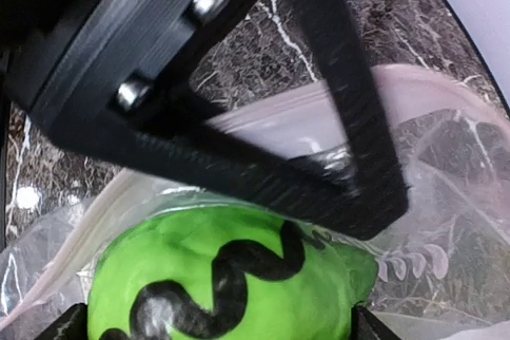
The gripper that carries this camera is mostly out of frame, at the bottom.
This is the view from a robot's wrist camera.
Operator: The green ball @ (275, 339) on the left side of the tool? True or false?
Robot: false
